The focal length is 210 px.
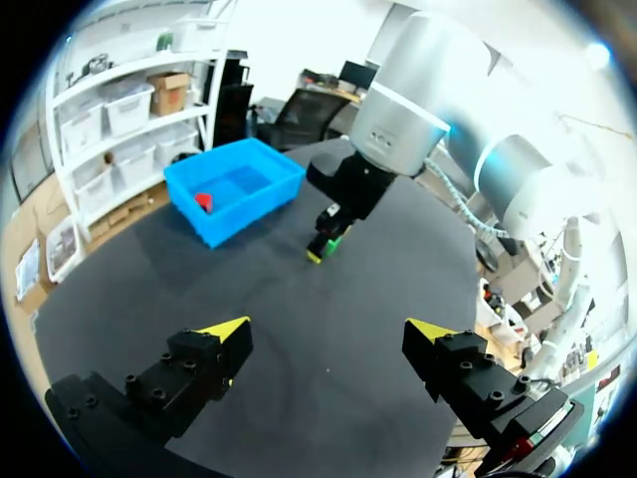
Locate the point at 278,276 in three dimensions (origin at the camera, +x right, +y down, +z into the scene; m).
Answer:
(-0.075, 0.049, 0.309)

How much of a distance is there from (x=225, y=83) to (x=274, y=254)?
1.701m

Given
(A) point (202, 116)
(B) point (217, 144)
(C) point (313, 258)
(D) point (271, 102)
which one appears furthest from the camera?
(D) point (271, 102)

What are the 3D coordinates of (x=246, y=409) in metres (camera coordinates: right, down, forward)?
(-0.095, 0.194, 0.175)

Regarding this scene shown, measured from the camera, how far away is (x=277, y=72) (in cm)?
162.9

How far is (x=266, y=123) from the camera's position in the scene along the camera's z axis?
1187 millimetres

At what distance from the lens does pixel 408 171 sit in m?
0.209

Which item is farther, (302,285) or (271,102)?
(271,102)

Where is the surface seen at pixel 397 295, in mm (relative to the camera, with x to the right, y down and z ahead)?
(131, 97, 371)

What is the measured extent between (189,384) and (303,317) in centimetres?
24.0

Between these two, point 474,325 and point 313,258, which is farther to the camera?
point 474,325

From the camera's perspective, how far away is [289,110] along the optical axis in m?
1.053

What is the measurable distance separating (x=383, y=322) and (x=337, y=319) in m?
0.083

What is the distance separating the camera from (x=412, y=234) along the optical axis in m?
0.521

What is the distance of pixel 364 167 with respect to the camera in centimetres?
23.3

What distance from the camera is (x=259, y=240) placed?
0.338 meters

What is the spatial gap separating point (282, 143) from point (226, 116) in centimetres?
62.3

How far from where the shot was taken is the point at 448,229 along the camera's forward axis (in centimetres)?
63.6

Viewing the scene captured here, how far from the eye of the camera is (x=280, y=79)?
1730 mm

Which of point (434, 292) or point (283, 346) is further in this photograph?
point (434, 292)

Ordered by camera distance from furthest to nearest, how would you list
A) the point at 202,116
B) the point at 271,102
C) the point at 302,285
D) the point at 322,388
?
1. the point at 271,102
2. the point at 202,116
3. the point at 302,285
4. the point at 322,388

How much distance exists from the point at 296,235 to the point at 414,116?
0.279 metres

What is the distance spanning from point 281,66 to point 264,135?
121.3 centimetres
